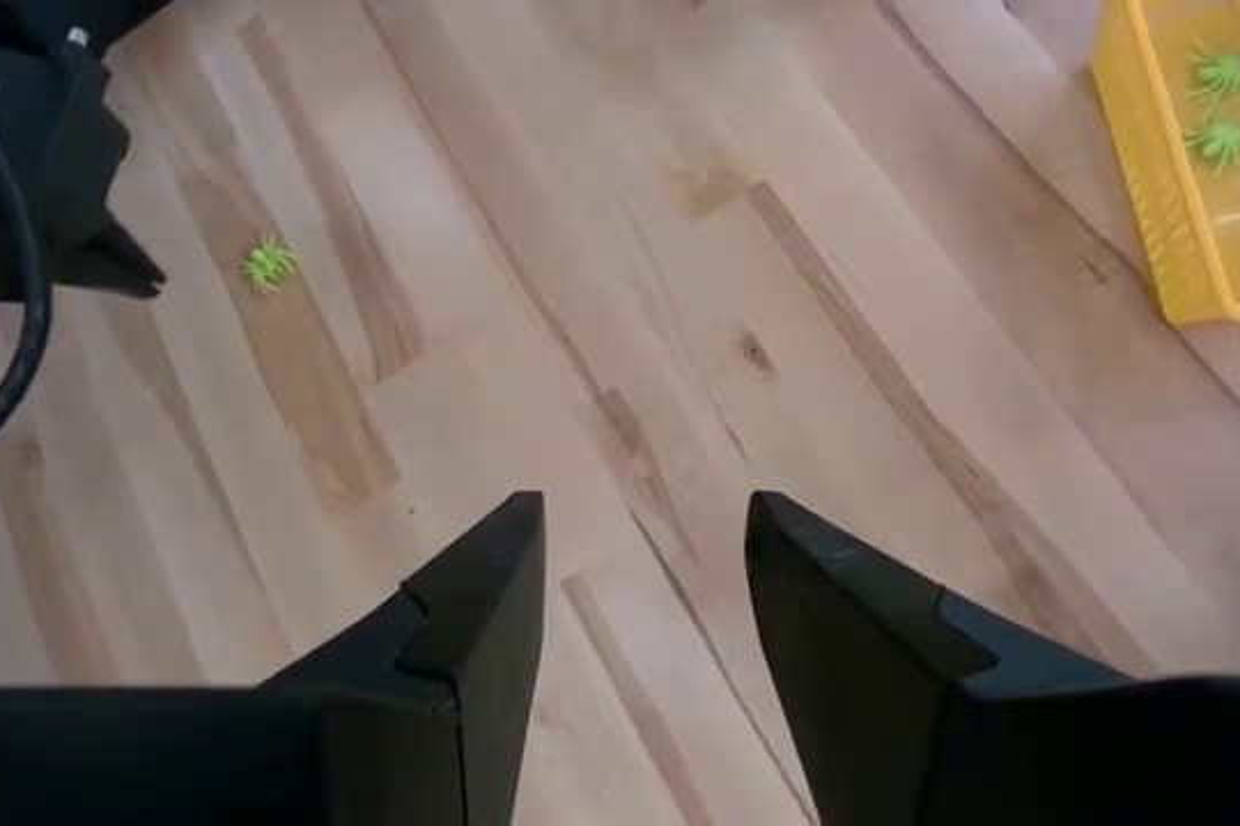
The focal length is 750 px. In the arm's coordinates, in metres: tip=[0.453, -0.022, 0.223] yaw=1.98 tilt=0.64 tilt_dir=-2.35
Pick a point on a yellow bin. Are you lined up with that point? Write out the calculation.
Yellow bin: at (1218, 278)
Spot straight below the gripper: (758, 570)
Error right in the image ≈ 0.158 m
Error up in the image ≈ 0.094 m
Image right, in the arm's axes = (cos(yaw), sin(yaw)) = (cos(1.98), sin(1.98)) = (-0.398, 0.917)
Image up, in the arm's axes = (-sin(yaw), cos(yaw)) = (-0.917, -0.398)
Move = error right · image right + error up · image up = 0.158 · (-0.398, 0.917) + 0.094 · (-0.917, -0.398) = (-0.149, 0.107) m
Goal = tip + move = (0.453, -0.022) + (-0.149, 0.107) = (0.304, 0.085) m
Length of the move = √((-0.149)² + 0.107²) = 0.183 m
Lined up (within 0.02 m)? 0.183 ≥ 0.02, so no
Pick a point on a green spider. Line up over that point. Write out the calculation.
Green spider: at (272, 265)
Spot straight below the gripper: (758, 570)
Error right in the image ≈ -0.242 m
Error up in the image ≈ 0.156 m
Image right, in the arm's axes = (cos(yaw), sin(yaw)) = (cos(1.98), sin(1.98)) = (-0.398, 0.917)
Image up, in the arm's axes = (-sin(yaw), cos(yaw)) = (-0.917, -0.398)
Move = error right · image right + error up · image up = -0.242 · (-0.398, 0.917) + 0.156 · (-0.917, -0.398) = (-0.047, -0.284) m
Goal = tip + move = (0.453, -0.022) + (-0.047, -0.284) = (0.406, -0.306) m
Length of the move = √((-0.047)² + (-0.284)²) = 0.288 m
Lined up to begin with (within 0.02 m)? 0.288 ≥ 0.02, so no
